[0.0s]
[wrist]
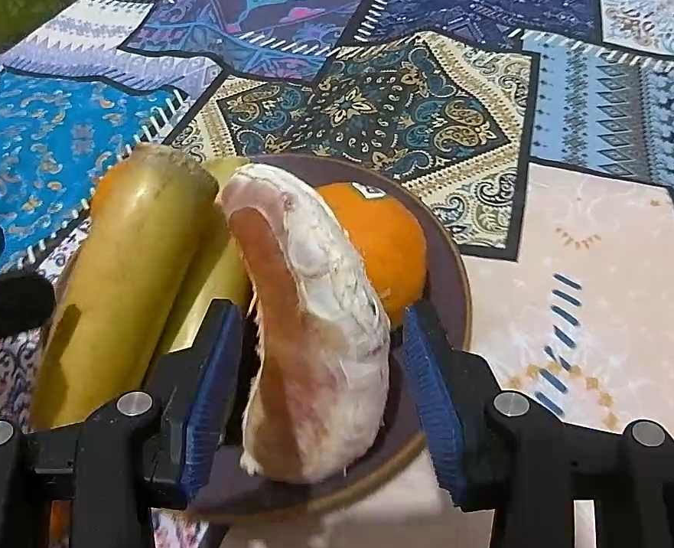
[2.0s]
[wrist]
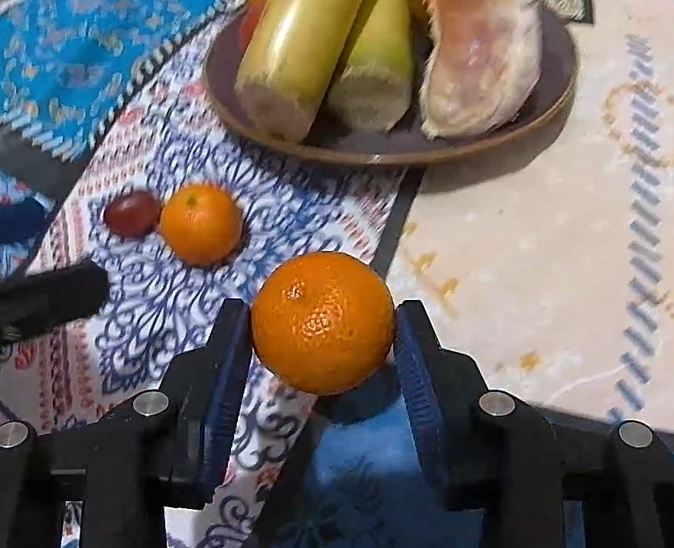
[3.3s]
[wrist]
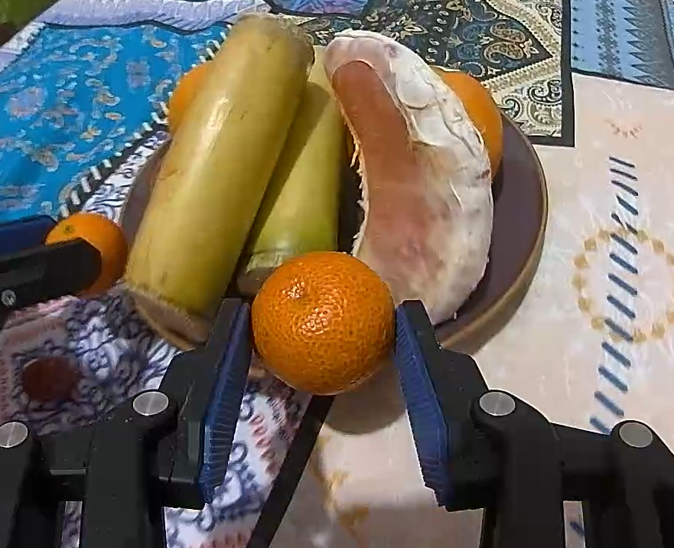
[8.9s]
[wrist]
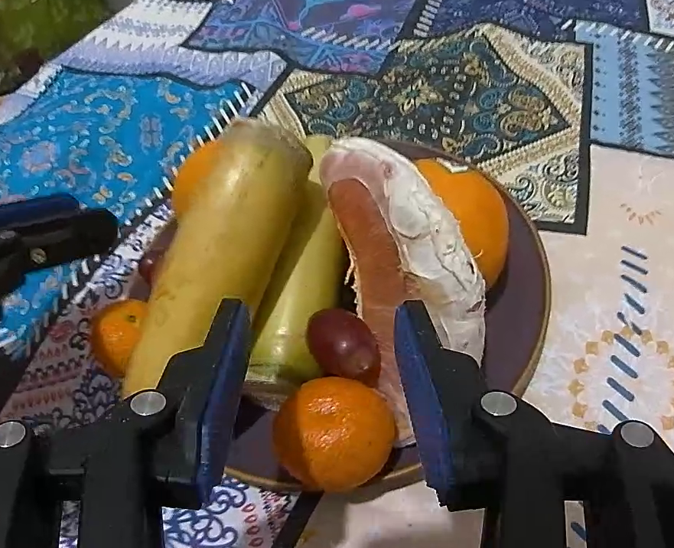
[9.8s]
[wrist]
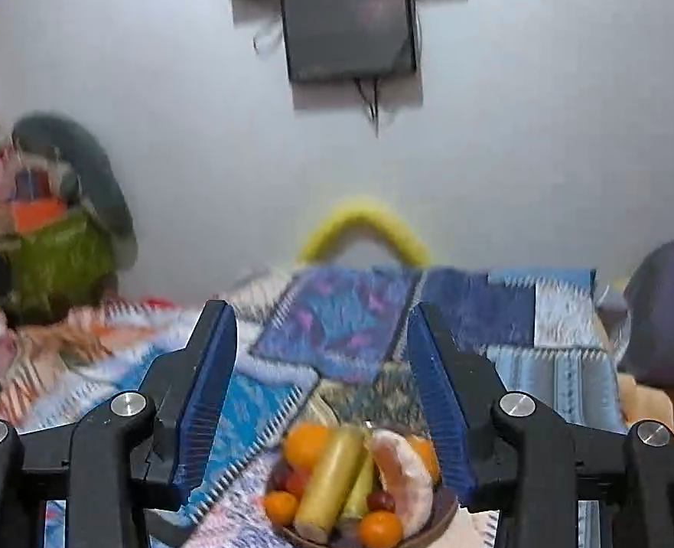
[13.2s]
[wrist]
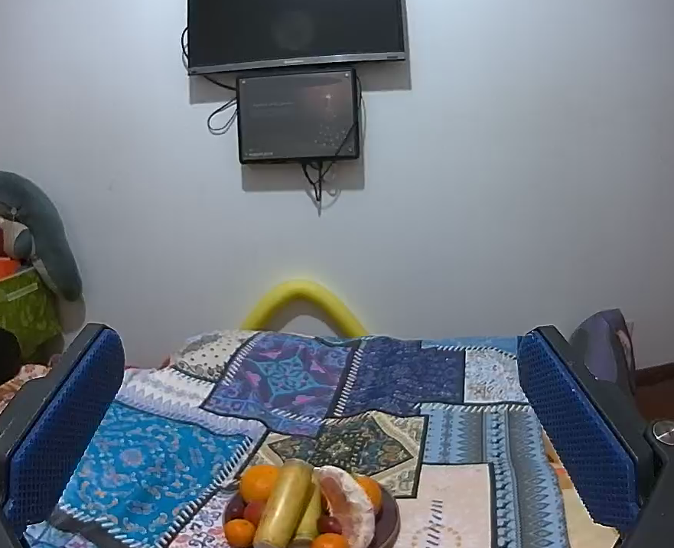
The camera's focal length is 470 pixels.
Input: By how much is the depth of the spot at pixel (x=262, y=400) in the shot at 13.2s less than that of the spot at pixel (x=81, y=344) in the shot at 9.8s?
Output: 262 mm.
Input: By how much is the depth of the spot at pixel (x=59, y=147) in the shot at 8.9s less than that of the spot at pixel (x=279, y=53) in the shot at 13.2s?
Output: 1076 mm.
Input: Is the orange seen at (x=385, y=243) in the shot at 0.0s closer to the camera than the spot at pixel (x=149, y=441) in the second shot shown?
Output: No.
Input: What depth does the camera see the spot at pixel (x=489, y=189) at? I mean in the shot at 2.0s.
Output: Roughly 182 mm.
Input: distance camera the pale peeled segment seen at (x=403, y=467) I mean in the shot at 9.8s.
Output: Roughly 401 mm.
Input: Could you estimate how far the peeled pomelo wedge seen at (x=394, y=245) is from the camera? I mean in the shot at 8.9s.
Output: Roughly 145 mm.
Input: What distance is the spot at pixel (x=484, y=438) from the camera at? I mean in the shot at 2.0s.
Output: Roughly 77 mm.
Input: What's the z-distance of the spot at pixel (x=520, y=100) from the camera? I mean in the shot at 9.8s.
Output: Roughly 1302 mm.
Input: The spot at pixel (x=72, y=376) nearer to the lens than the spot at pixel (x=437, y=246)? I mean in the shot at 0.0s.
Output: Yes.
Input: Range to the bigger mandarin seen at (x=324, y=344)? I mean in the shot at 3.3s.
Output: Roughly 112 mm.
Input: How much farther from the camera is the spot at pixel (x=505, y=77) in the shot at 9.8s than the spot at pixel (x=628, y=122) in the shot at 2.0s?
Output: 1097 mm.
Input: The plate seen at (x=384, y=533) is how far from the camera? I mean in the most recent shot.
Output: Roughly 454 mm.
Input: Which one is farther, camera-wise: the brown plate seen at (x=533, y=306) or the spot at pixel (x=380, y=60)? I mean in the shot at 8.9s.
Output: The spot at pixel (x=380, y=60).
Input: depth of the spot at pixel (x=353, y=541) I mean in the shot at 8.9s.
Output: Roughly 153 mm.
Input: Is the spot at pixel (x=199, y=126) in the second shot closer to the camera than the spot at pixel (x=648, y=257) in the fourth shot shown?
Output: No.
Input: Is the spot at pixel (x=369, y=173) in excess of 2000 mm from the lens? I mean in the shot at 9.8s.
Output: No.
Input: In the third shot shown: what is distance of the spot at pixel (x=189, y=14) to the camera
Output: Roughly 349 mm.
